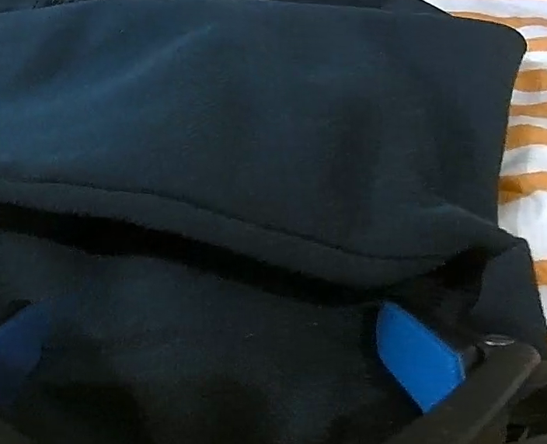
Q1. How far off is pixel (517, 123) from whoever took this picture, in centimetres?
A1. ~20.1 cm.

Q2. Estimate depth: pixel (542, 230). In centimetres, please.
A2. ~16.3 cm.

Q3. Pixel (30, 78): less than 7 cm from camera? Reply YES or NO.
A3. NO.

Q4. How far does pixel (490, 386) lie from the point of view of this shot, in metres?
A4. ~0.079 m.

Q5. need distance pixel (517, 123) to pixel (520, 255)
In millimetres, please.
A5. ~98 mm.

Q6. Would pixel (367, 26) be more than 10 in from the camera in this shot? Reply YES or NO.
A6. NO.

